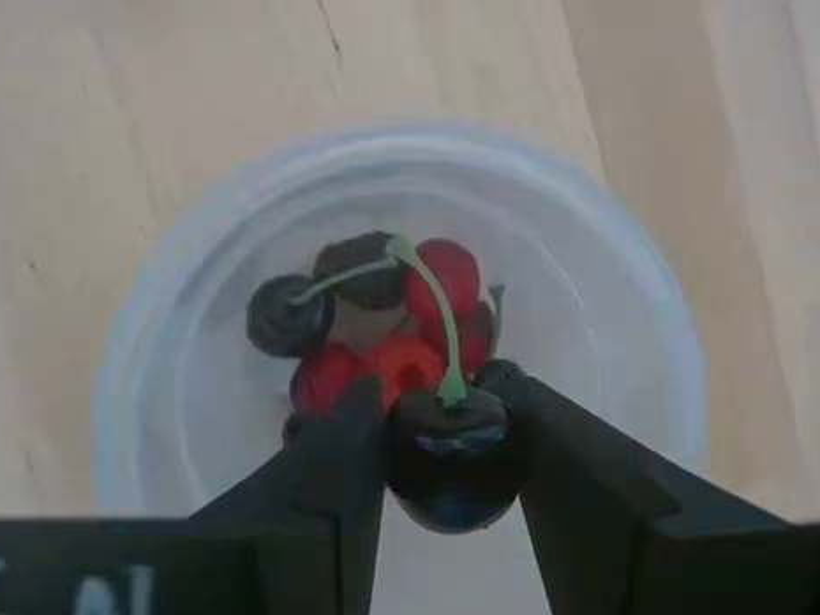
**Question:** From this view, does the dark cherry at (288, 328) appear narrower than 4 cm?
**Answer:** yes

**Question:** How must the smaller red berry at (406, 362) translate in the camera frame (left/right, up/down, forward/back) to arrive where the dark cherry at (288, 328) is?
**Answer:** 3 cm left, 1 cm up, 1 cm forward

